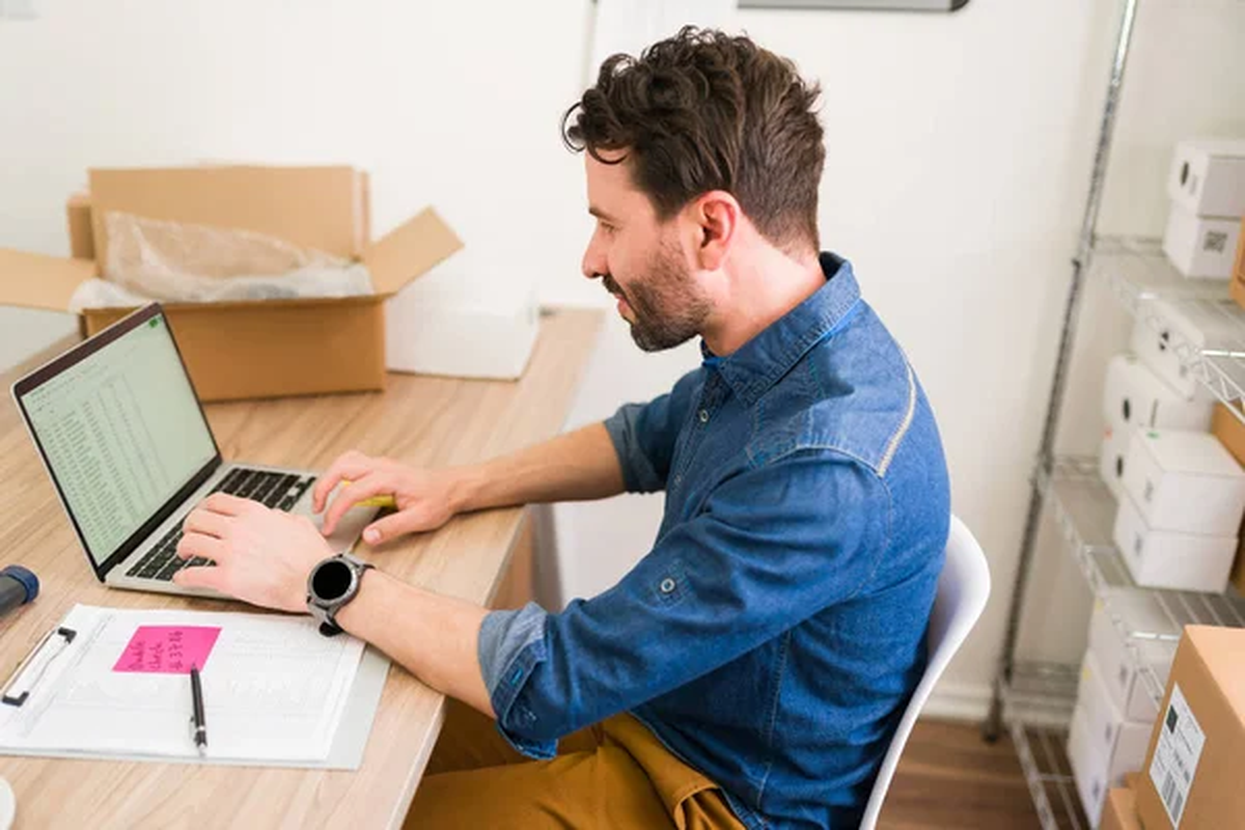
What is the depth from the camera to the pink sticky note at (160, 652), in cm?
105.3
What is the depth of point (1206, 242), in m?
1.644
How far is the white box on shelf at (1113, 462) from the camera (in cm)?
185.1
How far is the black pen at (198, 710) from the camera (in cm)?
95.0
